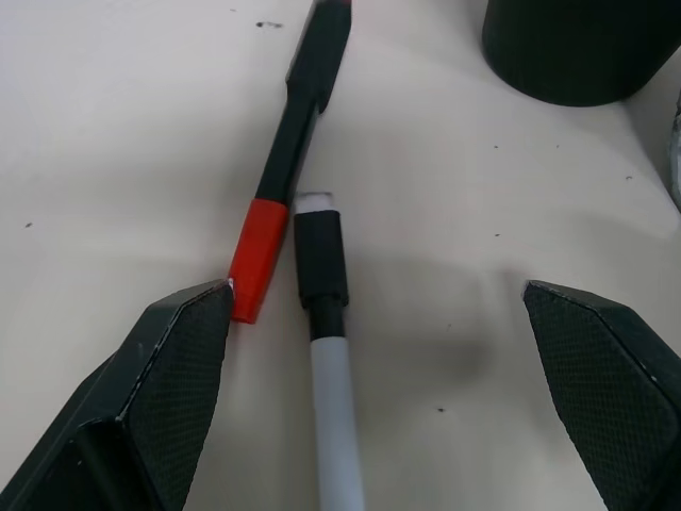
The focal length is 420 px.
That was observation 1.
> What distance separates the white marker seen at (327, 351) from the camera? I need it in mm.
98
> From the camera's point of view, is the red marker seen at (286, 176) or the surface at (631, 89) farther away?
surface at (631, 89)
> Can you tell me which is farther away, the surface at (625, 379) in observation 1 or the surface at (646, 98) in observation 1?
surface at (646, 98) in observation 1
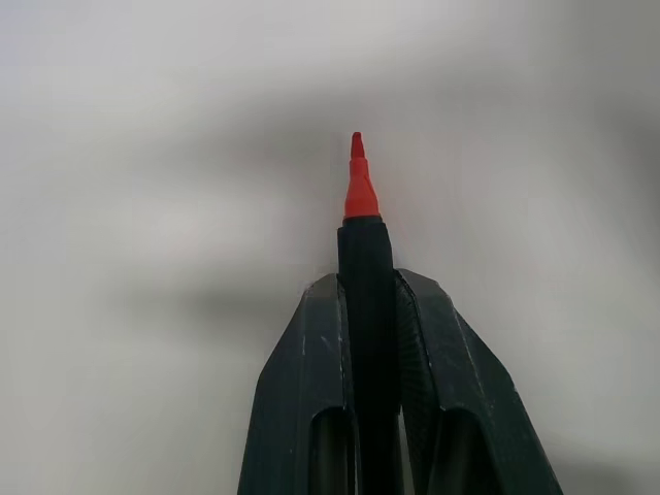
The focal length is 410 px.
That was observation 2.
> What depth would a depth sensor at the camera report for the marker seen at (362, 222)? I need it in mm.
96
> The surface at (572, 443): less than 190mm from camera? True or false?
true
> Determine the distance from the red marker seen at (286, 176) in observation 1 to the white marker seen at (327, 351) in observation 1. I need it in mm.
51
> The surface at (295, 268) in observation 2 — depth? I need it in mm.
109
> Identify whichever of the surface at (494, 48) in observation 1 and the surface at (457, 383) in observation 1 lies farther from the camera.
surface at (494, 48) in observation 1
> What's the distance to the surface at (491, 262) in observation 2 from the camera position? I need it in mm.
100
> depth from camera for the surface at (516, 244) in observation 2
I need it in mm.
101
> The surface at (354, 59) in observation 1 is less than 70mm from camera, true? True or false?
false
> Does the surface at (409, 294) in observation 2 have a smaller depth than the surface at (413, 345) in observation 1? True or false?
true
